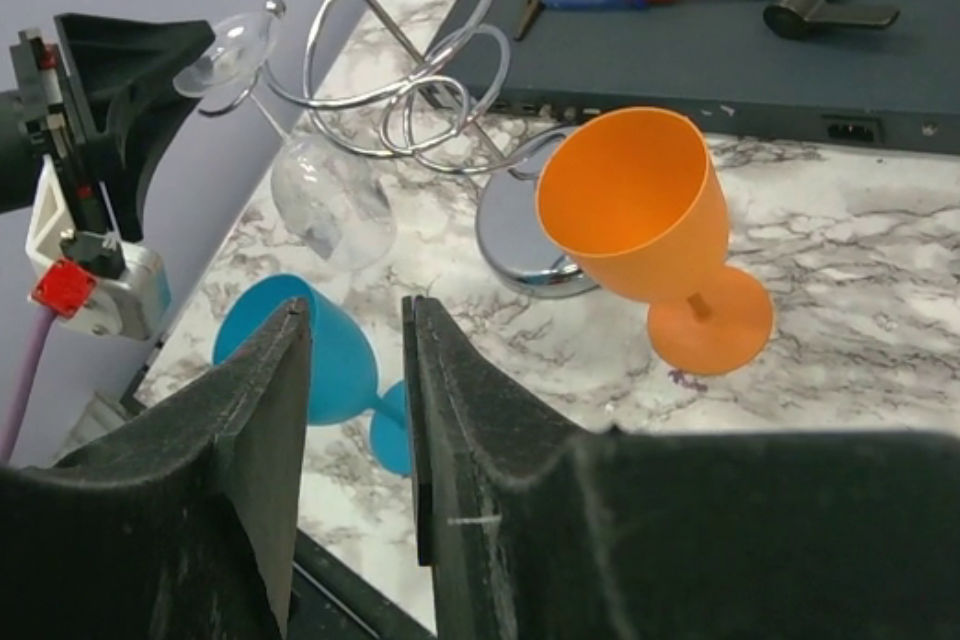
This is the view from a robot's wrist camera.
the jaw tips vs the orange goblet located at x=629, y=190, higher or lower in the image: Lower
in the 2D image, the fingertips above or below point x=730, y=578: Above
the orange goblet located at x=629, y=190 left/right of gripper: Right
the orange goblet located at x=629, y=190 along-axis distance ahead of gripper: 0.18 m
